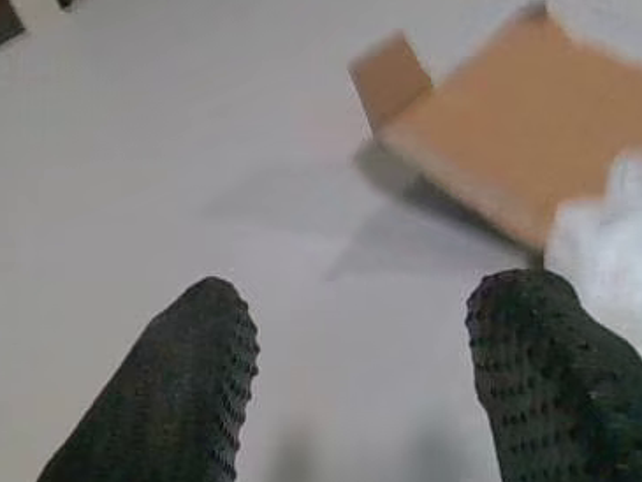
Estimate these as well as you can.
- Which of the point at (74, 477) or the point at (470, 183) is the shorter distance from the camera? Return JSON.
- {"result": "point at (74, 477)"}
- At what distance from the camera does the point at (294, 190) appear? (Unit: mm) Return JSON.
- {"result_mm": 333}
- Is the point at (574, 456) or is the point at (430, 261) the farther one from the camera? Return JSON.
- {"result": "point at (430, 261)"}
- What distance is the point at (417, 131) from the camera at? (Unit: mm) Return JSON.
- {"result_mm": 281}
